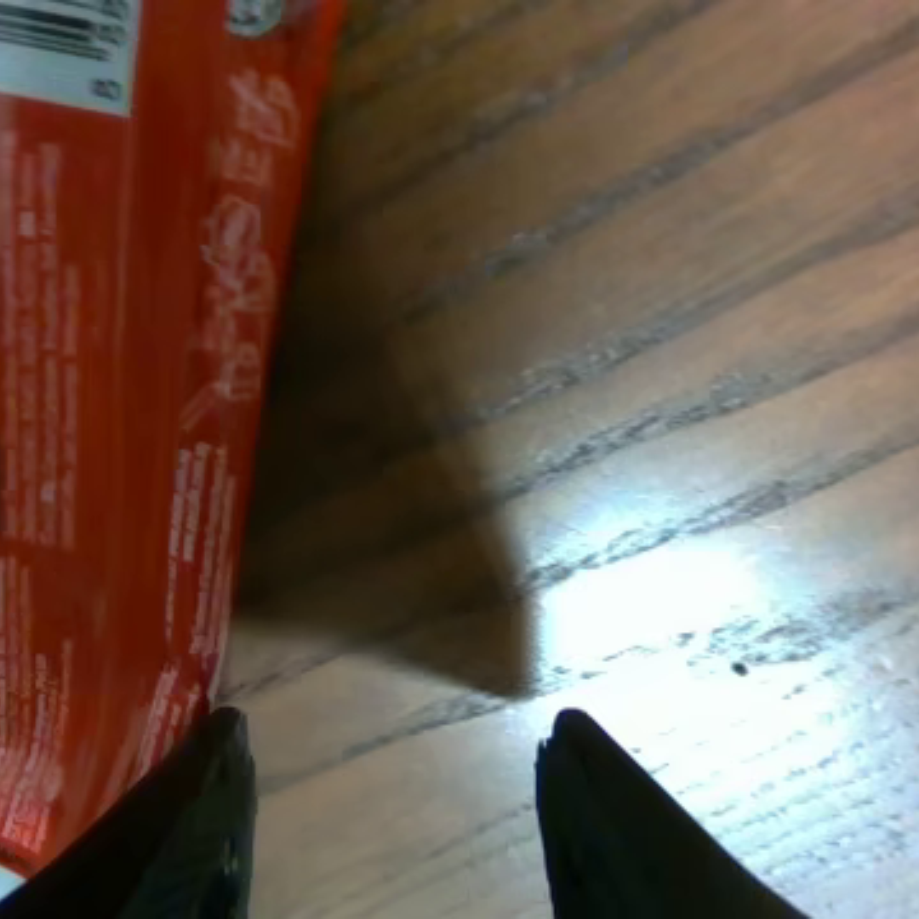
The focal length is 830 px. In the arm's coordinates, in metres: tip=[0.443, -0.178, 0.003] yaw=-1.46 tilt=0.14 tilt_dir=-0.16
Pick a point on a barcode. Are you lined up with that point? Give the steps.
Barcode: at (57, 42)
Going straight down, the gripper lands at: (378, 699)
Offset right in the image ≈ -0.030 m
Offset up in the image ≈ 0.075 m
Image right, in the arm's axes = (cos(yaw), sin(yaw)) = (cos(-1.46), sin(-1.46)) = (0.111, -0.994)
Image up, in the arm's axes = (-sin(yaw), cos(yaw)) = (0.994, 0.111)
Move = offset right × image right + offset up × image up = -0.030 × (0.111, -0.994) + 0.075 × (0.994, 0.111) = (0.071, 0.038) m
Target = tip + move = (0.443, -0.178) + (0.071, 0.038) = (0.514, -0.140) m
Distance to move = √(0.071² + 0.038²) = 0.081 m
Lined up (within 0.02 m)? 0.081 ≥ 0.02, so no
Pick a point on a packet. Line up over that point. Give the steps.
Packet: at (154, 98)
Going straight down, the gripper lands at: (378, 699)
Offset right in the image ≈ -0.021 m
Offset up in the image ≈ 0.070 m
Image right, in the arm's axes = (cos(yaw), sin(yaw)) = (cos(-1.46), sin(-1.46)) = (0.111, -0.994)
Image up, in the arm's axes = (-sin(yaw), cos(yaw)) = (0.994, 0.111)
Move = offset right × image right + offset up × image up = -0.021 × (0.111, -0.994) + 0.070 × (0.994, 0.111) = (0.067, 0.029) m
Target = tip + move = (0.443, -0.178) + (0.067, 0.029) = (0.510, -0.149) m
Distance to move = √(0.067² + 0.029²) = 0.073 m
Lined up before moving (within 0.02 m)? 0.073 ≥ 0.02, so no
